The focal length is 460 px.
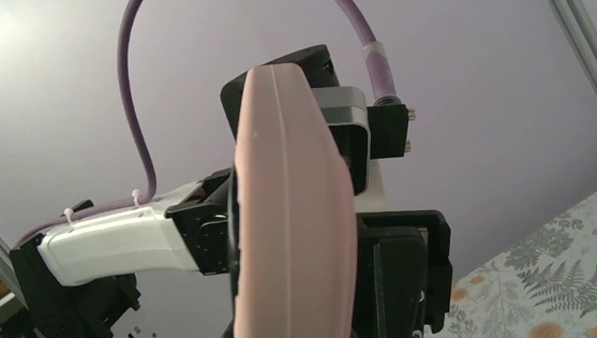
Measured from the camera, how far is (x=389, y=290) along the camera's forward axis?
180 millimetres

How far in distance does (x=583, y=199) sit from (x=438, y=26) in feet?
1.35

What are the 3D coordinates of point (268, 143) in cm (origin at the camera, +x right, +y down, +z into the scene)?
(-0.4, -0.3, 6.2)

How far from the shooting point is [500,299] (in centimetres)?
68.8

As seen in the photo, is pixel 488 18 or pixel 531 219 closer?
pixel 488 18

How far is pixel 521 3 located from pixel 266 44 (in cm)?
42.4

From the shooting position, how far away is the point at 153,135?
75.7cm

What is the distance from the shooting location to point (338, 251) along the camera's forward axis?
58 millimetres

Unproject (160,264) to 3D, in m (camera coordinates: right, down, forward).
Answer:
(-0.113, 0.078, 0.370)

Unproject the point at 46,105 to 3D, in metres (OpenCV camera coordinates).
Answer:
(-0.410, -0.103, 0.734)

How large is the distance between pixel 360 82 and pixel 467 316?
0.40 metres

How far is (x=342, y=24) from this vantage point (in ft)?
2.46

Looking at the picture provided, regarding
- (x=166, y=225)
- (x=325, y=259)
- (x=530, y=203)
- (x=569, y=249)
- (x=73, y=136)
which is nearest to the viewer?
(x=325, y=259)

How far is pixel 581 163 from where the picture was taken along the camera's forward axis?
0.82 m

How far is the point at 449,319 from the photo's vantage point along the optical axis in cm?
71.5

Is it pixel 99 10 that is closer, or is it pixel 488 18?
pixel 99 10

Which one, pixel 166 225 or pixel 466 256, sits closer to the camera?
pixel 166 225

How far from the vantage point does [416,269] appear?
0.599 feet

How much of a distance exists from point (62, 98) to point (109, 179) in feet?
0.49

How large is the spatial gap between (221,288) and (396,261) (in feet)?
2.25

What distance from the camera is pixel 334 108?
17.4 cm

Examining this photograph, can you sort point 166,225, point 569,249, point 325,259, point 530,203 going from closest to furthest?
1. point 325,259
2. point 166,225
3. point 569,249
4. point 530,203

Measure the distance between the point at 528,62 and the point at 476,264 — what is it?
364mm
